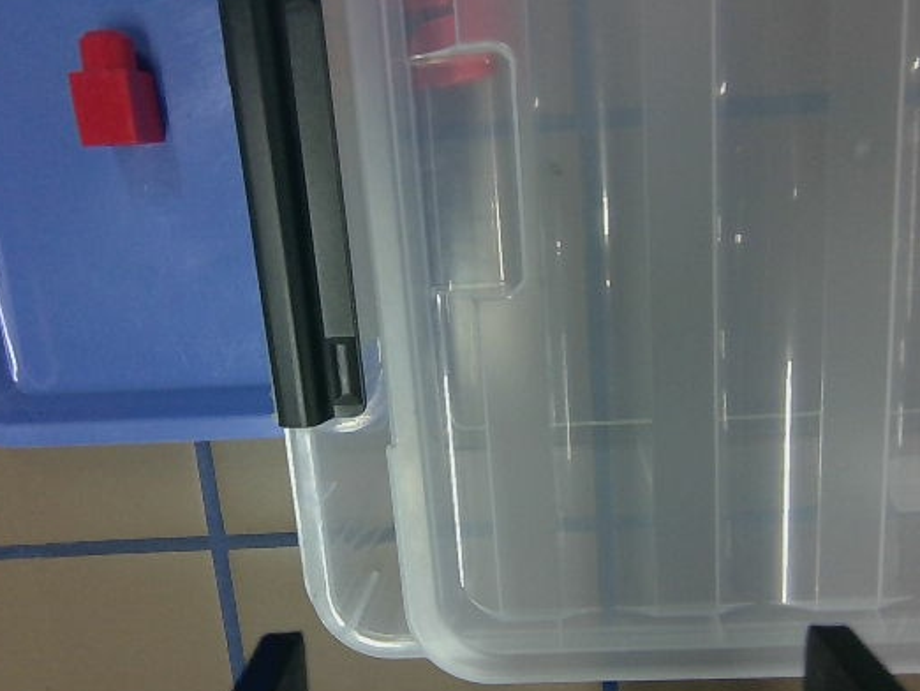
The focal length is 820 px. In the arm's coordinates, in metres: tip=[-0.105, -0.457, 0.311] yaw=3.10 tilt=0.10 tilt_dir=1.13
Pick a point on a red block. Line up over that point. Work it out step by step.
Red block: pixel (113, 90)
Going straight down, the gripper lands at: (534, 340)
Gap right in the image ≈ -0.214 m
Gap up in the image ≈ 0.139 m
Image right, in the arm's axes = (cos(yaw), sin(yaw)) = (cos(3.10), sin(3.10)) = (-0.999, 0.042)
Image up, in the arm's axes = (-sin(yaw), cos(yaw)) = (-0.042, -0.999)
Move = gap right × image right + gap up × image up = -0.214 × (-0.999, 0.042) + 0.139 × (-0.042, -0.999) = (0.208, -0.148) m
New position = tip + move = (-0.105, -0.457) + (0.208, -0.148) = (0.103, -0.605) m
Distance to move = √(0.208² + (-0.148)²) = 0.255 m
Already lined up (within 0.02 m)? 0.255 ≥ 0.02, so no
